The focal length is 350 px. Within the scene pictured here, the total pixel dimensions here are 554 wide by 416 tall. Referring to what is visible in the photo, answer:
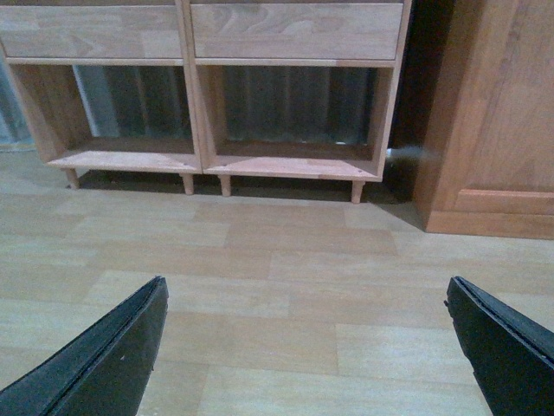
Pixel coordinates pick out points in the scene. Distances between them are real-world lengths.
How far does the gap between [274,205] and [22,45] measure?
3.009ft

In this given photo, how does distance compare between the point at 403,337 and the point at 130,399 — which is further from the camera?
the point at 403,337

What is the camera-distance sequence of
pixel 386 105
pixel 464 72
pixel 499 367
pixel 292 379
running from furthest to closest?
pixel 386 105, pixel 464 72, pixel 292 379, pixel 499 367

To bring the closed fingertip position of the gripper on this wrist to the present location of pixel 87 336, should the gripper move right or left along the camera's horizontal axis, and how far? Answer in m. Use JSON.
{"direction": "left", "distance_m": 0.049}

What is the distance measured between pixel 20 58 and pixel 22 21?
113 mm

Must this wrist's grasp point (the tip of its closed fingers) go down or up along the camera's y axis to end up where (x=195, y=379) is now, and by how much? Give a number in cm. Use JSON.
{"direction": "down", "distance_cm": 28.9}

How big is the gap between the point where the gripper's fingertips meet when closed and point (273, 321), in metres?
0.692

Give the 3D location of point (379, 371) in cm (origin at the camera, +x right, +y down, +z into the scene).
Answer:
(19.6, 30.5, 65.6)

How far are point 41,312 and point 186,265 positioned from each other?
0.332m

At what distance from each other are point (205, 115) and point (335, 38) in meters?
0.472

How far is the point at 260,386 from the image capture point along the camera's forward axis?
631 millimetres

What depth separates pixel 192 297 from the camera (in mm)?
813

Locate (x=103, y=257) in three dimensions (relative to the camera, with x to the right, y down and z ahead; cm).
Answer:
(-46.8, 12.3, 92.2)

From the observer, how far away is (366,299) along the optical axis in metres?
0.812

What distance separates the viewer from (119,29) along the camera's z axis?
0.987 metres

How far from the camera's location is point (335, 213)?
3.606 ft

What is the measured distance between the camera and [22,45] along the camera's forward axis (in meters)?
1.043

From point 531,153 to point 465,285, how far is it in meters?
1.053

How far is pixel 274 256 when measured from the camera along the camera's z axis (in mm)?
934

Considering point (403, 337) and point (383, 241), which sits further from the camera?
point (383, 241)

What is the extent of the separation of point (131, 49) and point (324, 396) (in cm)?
104.4

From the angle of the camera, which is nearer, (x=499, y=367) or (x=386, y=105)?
(x=499, y=367)

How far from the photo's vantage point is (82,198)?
1166 millimetres

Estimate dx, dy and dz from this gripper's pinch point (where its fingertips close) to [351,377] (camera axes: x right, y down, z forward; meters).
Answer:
(0.133, 0.289, 0.547)

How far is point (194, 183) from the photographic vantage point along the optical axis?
126.3 cm

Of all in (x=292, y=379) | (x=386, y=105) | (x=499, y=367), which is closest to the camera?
(x=499, y=367)

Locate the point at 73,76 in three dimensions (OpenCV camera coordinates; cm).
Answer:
(-77.1, -51.2, 129.0)
